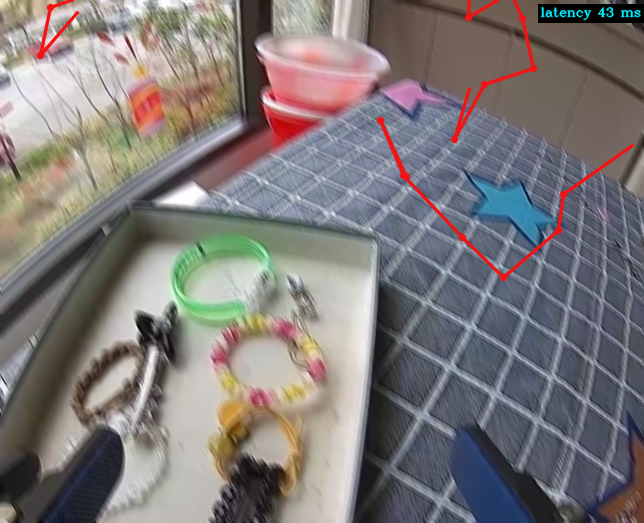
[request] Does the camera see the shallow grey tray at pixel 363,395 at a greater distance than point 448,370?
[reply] No
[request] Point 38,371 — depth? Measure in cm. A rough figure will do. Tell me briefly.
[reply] The image puts point 38,371 at a depth of 20 cm.
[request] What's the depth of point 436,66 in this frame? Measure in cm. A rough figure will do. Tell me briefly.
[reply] Looking through the camera, point 436,66 is about 134 cm away.
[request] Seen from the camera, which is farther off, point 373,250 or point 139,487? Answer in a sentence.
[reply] Of point 373,250 and point 139,487, the one sitting further away is point 373,250.
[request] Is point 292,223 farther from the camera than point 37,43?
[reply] No
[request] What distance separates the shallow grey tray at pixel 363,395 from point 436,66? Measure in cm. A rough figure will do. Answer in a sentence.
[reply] The direct distance between the shallow grey tray at pixel 363,395 and point 436,66 works out to 148 cm.
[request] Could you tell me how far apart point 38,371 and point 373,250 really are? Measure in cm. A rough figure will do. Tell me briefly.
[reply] Straight-line distance, point 38,371 to point 373,250: 25 cm.
